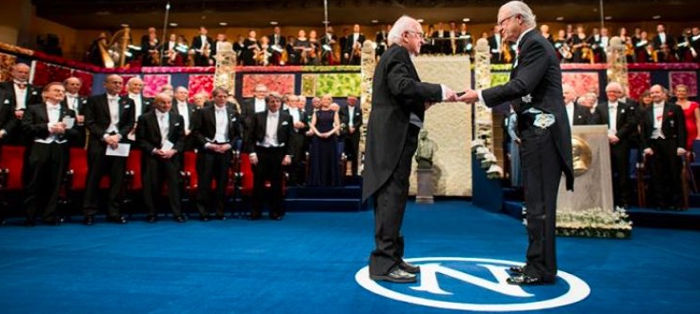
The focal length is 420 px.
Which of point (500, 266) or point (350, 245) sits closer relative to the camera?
point (500, 266)

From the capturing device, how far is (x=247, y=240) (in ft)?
11.4

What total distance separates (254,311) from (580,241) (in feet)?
10.0

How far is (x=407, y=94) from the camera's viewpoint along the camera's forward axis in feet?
6.86

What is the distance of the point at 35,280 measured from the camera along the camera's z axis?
80.3 inches

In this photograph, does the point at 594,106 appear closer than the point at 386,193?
No

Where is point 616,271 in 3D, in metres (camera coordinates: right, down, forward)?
(1.52, 0.65, 2.40)

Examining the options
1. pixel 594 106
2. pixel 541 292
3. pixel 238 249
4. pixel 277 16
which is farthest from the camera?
pixel 277 16

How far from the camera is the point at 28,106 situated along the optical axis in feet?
15.3

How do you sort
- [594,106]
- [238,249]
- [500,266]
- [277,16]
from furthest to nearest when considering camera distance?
[277,16] → [594,106] → [238,249] → [500,266]

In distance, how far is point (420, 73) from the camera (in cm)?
988

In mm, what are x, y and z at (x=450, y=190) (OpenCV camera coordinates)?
(2216, 749, 9326)

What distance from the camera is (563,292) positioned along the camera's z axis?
6.38ft

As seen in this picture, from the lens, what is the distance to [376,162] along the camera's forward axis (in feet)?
7.13

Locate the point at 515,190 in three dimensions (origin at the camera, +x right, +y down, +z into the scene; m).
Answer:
(2.43, 0.50, 6.17)

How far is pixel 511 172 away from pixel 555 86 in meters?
4.43

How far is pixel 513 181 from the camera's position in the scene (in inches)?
246

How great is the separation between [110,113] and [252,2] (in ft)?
37.6

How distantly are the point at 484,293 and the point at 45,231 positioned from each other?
3861 mm

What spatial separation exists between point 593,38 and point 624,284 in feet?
39.0

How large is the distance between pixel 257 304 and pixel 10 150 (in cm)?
440

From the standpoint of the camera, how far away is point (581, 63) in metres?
11.5

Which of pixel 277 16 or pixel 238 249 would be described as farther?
pixel 277 16
